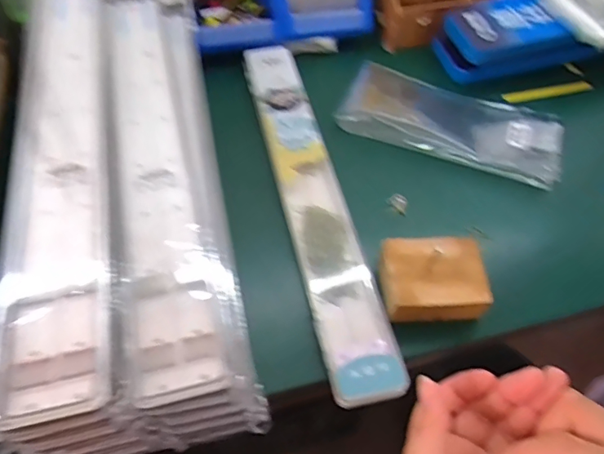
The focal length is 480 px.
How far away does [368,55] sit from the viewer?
25.76 inches

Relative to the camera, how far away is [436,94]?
0.611 meters

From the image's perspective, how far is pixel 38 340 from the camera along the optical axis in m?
0.273

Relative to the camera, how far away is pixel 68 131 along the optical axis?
382 mm

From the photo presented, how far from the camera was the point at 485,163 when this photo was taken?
20.95 inches

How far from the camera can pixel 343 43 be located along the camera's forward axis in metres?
0.661

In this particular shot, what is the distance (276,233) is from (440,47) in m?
0.336

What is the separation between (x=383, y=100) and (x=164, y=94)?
0.280 metres

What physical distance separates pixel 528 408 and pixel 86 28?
1.521 feet

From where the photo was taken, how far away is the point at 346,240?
0.463 m

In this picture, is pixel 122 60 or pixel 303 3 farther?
pixel 303 3

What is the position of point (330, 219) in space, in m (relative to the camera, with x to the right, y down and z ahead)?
(0.028, -0.008, 0.480)

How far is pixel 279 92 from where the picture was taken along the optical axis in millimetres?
570

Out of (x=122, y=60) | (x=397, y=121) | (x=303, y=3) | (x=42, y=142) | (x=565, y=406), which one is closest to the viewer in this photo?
(x=565, y=406)

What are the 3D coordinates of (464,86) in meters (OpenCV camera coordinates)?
(0.204, -0.176, 0.607)

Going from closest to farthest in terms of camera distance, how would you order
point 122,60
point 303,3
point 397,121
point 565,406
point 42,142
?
point 565,406 → point 42,142 → point 122,60 → point 397,121 → point 303,3

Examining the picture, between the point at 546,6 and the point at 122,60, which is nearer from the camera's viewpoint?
the point at 122,60

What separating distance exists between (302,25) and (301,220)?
0.959 feet

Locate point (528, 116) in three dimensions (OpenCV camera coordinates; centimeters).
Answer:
(26.9, -13.1, 57.6)

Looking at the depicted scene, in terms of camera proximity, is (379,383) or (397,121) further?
(397,121)

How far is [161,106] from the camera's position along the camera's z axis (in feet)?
1.376

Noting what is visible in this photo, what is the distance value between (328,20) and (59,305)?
498 mm

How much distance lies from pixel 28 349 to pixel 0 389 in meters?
0.025
